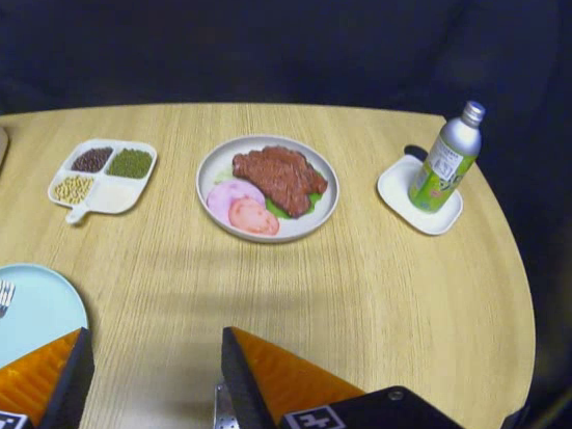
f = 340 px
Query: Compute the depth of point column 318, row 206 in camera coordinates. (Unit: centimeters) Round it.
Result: about 49 cm
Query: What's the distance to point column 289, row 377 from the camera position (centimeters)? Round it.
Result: about 11 cm
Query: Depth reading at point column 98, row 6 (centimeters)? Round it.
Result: about 49 cm
